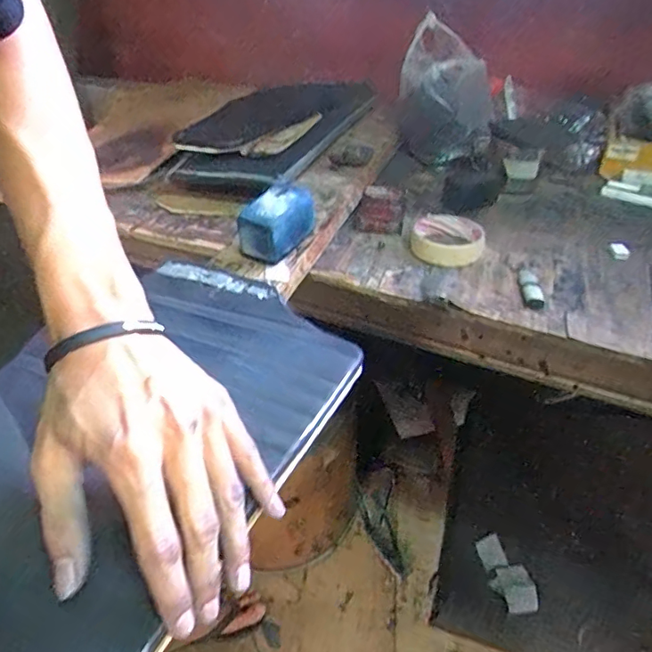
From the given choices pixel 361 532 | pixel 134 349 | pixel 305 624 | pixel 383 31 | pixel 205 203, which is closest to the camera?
pixel 134 349

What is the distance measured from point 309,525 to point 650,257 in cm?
76.5

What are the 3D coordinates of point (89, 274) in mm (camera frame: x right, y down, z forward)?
(-131, -28, 292)

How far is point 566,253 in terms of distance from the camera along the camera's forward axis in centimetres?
63.3

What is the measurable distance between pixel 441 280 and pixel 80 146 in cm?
37.6

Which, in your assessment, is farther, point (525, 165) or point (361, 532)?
point (361, 532)

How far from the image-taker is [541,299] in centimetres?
53.8

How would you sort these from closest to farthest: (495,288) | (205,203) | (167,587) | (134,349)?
1. (167,587)
2. (134,349)
3. (495,288)
4. (205,203)

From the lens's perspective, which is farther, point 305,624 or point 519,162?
point 305,624

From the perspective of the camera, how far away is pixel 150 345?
11.50 inches

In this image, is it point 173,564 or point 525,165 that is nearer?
point 173,564

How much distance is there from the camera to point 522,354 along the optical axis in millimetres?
551

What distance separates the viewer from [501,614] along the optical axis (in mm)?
1075

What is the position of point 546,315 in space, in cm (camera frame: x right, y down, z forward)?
(21.9, -1.0, 52.3)

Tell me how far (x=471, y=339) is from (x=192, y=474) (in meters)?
0.384

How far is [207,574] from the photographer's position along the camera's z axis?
0.263 m

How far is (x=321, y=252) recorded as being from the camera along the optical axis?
586mm

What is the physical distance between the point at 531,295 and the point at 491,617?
2.740 feet

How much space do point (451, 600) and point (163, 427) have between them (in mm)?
1071

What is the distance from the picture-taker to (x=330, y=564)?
46.21 inches

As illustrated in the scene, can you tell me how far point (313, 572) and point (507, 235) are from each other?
0.862 m

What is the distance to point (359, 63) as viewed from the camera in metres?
0.886

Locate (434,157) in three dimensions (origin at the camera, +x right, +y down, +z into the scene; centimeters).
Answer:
(17.2, -26.8, 83.7)
